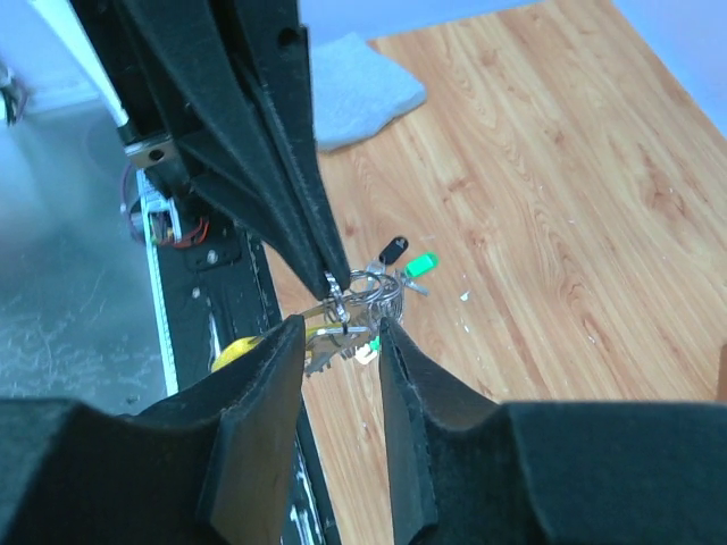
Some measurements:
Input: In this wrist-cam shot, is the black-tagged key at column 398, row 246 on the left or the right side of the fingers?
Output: Right
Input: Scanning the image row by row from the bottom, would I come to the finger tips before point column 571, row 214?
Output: Yes
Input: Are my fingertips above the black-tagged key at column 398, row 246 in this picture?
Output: No
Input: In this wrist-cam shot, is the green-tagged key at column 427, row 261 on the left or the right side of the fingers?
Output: Right
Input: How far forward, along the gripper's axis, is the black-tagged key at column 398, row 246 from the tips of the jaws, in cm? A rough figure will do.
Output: 32 cm
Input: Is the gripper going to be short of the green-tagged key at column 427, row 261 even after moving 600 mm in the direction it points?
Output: No
